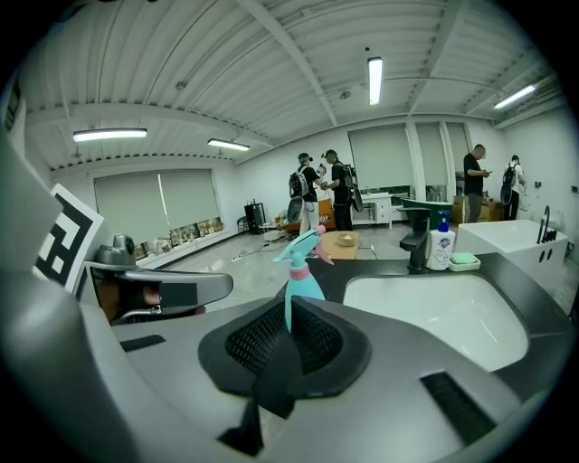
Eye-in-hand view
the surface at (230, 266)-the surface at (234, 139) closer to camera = the surface at (230, 266)
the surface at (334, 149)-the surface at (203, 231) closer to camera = the surface at (334, 149)
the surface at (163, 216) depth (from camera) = 2.87 m
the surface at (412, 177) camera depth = 2.60 m
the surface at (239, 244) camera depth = 3.58 m
